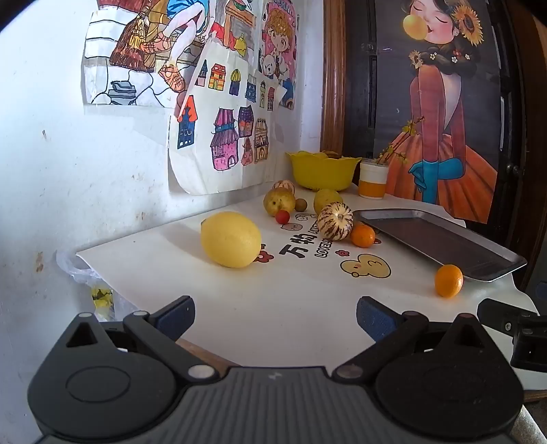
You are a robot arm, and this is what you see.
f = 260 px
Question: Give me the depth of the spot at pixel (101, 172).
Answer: It's about 21.7 centimetres away.

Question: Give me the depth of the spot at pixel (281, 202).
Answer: It's about 41.0 centimetres away.

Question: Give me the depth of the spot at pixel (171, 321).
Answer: It's about 10.2 centimetres away.

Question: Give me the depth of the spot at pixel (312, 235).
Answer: It's about 36.2 centimetres away.

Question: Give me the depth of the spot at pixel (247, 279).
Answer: It's about 23.8 centimetres away.

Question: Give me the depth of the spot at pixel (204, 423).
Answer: It's about 4.0 centimetres away.

